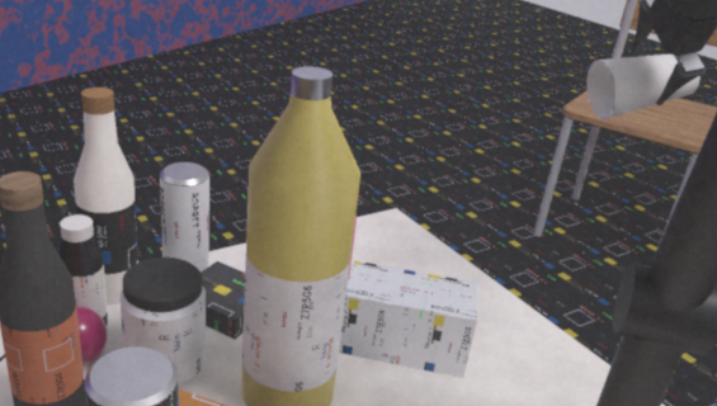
Can you tell how far the bottle @ column 37, row 316 is from the camera?
20.7 inches
Give the depth of the cup @ column 631, row 84 relative to the camera.
33.3 inches
Along the viewing direction, how far away is the spot at pixel column 38, row 284?
20.5 inches
